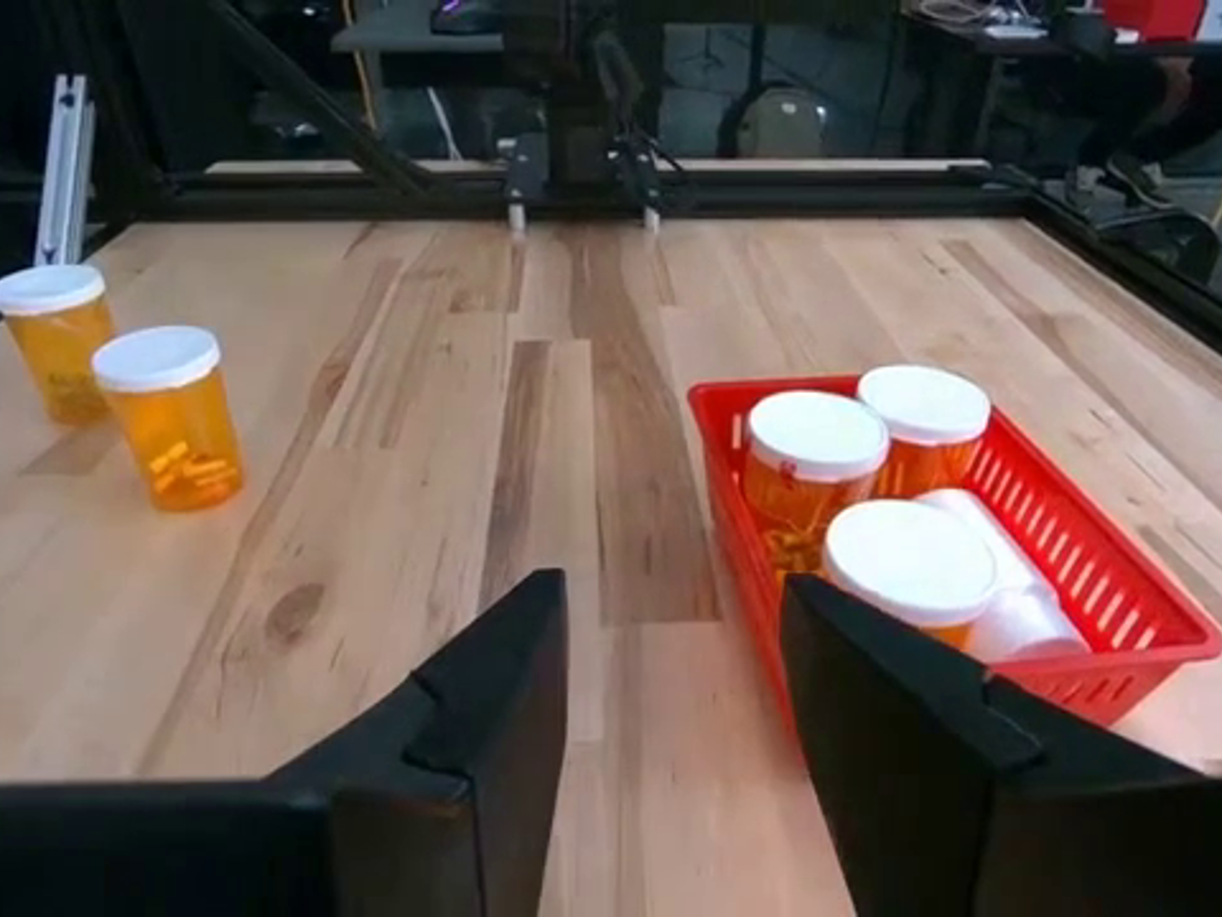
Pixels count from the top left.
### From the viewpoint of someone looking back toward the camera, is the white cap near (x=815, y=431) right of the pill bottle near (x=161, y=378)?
No

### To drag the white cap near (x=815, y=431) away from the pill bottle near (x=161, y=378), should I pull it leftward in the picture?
No

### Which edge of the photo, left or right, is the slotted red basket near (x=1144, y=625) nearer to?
Right

